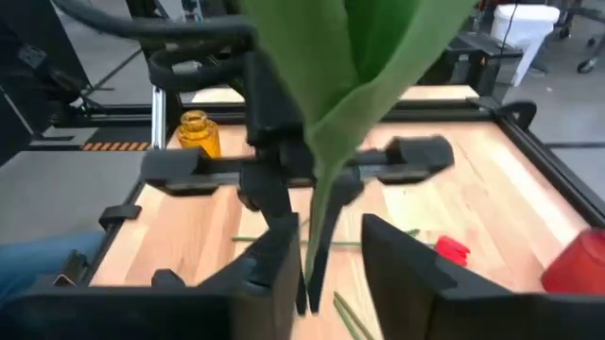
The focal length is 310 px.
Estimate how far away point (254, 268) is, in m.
0.07
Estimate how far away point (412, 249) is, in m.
0.08
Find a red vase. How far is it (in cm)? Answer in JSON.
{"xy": [574, 274], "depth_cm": 34.8}
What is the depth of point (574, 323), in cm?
3.6
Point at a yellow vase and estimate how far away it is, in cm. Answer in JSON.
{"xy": [198, 128], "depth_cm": 53.4}
